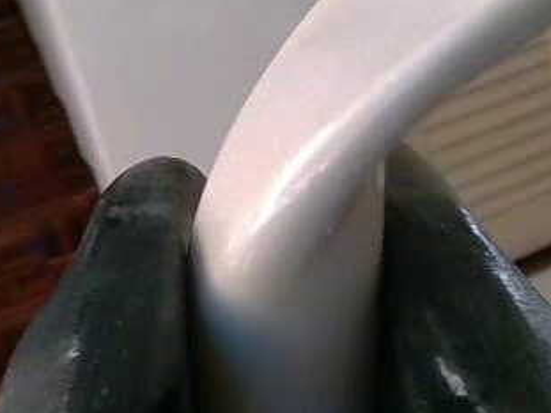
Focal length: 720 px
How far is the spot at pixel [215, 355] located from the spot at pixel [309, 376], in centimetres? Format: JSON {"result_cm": 0.9}
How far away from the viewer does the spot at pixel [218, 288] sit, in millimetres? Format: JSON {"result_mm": 65}
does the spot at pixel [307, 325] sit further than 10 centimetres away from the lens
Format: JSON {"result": false}
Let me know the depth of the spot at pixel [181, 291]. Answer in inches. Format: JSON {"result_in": 2.6}
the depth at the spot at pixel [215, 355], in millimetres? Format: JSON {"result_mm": 67}
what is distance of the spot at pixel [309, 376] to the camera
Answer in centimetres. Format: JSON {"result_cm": 6.7}
